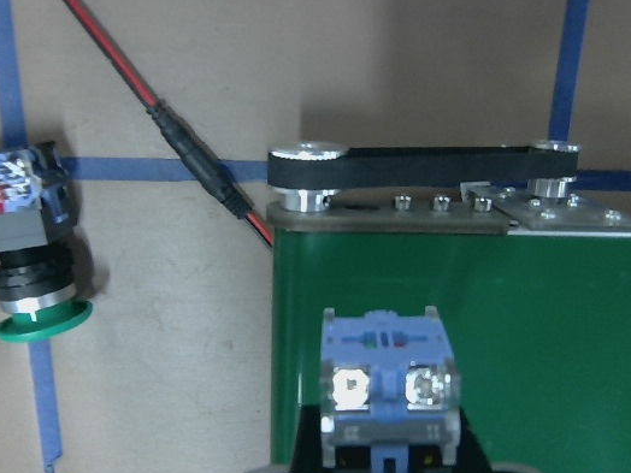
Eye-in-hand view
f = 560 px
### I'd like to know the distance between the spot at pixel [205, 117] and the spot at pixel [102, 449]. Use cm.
18 cm

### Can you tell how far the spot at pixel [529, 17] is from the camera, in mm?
240 mm

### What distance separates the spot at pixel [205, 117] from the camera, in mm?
244 mm

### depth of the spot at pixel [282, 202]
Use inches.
8 in

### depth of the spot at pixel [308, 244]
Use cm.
19 cm

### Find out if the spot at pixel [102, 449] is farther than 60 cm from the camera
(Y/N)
N

